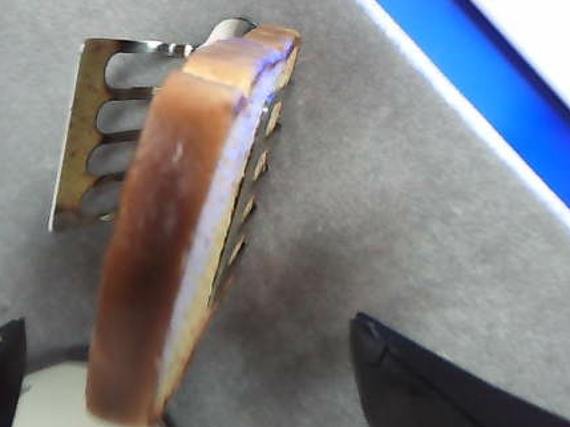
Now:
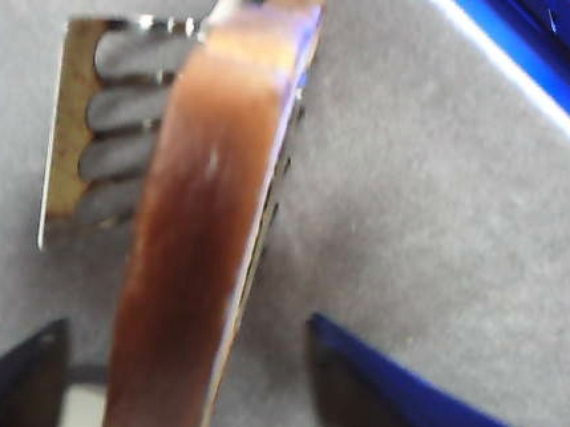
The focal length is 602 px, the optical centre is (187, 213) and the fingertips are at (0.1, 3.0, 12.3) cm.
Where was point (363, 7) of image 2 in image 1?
[332, 40]
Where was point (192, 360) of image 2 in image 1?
[156, 299]
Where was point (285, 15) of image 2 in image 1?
[255, 44]
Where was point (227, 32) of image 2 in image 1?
[202, 55]
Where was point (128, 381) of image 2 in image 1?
[107, 316]
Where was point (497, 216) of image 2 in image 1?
[439, 222]
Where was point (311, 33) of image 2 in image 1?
[279, 60]
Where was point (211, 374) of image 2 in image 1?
[173, 312]
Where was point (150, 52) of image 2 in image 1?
[153, 70]
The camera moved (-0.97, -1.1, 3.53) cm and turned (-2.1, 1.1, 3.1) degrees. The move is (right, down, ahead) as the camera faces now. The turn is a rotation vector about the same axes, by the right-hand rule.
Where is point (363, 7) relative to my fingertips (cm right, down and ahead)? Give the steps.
Same point in image 1: (332, 40)
Lens distortion: small
With the camera's turn undone = (332, 40) rotated by (2.1, -1.1, -3.1) degrees = (311, 9)
Shift in x = 311 - 363 = -52 px
Pixels from centre = 311 - 187 = 124 px
Depth = (focal length × move right - pixels from centre × move ahead) / shift = (602 × (-0.97) - 124 × 3.53) / (-52) = (-583.94 - 437.72) / (-52) = -1021.66 / (-52) = 19.6 cm
Right of the camera = (x - centre x) × depth / focal length = (363 - 187) × 19.6 / 602 = 5.7 cm
Down from the camera = (y - centre y) × depth / focal length = (7 - 213) × 19.6 / 602 = -6.7 cm
From the fingertips = (right, down, depth) - fingertips = (5.7, -6.7, 19.6) - (0.1, 3.0, 12.3) = (5.6, -9.7, 7.3) cm
Between the fingers? no
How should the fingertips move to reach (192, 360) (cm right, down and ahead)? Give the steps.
Same point in image 1: (156, 299)
Lens distortion: small
With the camera's turn undone = (156, 299) rotated by (2.1, -1.1, -3.1) degrees = (149, 279)
Shift in y = 279 - 360 = -81 px
Pixels from centre = 279 - 213 = 66 px
Depth = (focal length × move down - pixels from centre × move ahead) / shift = (602 × (-1.1) - 66 × 3.53) / (-81) = (-662.2 - 232.98) / (-81) = -895.18 / (-81) = 11.1 cm
Right of the camera = (x - centre x) × depth / focal length = (192 - 187) × 11.1 / 602 = 0.1 cm
Down from the camera = (y - centre y) × depth / focal length = (360 - 213) × 11.1 / 602 = 2.7 cm
From the fingertips = (right, down, depth) - fingertips = (0.1, 2.7, 11.1) - (0.1, 3.0, 12.3) = (0.0, -0.3, -1.2) cm
Between the fingers? yes
